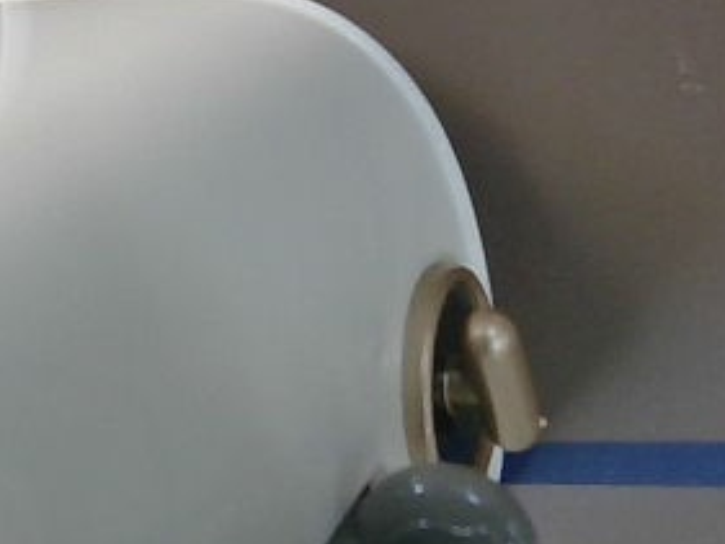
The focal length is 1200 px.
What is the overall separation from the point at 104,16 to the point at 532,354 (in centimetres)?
10.7

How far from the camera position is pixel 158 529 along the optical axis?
5.18 inches

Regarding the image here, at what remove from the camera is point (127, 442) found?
13.1cm

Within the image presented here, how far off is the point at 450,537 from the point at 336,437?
2.0cm

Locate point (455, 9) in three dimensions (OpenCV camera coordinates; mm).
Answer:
(17, -48, 218)

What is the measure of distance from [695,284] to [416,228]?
0.060 meters

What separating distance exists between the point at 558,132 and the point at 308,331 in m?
0.080

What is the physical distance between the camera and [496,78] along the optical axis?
8.69 inches

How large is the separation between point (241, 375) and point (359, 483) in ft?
0.094

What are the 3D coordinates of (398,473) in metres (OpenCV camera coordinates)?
(0.005, 0.028, 0.167)

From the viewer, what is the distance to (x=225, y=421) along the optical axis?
5.65 inches

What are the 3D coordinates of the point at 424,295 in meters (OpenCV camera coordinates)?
(0.010, 0.004, 0.190)

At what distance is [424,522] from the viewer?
16.1 cm

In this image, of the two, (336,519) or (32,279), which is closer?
(32,279)

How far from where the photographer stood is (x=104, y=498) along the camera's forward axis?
12.7cm

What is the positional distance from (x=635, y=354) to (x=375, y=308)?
0.074 meters

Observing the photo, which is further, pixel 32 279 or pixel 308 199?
pixel 308 199

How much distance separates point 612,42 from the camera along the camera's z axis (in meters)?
0.211

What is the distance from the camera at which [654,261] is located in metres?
0.224

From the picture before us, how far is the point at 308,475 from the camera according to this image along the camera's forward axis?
15.6 centimetres
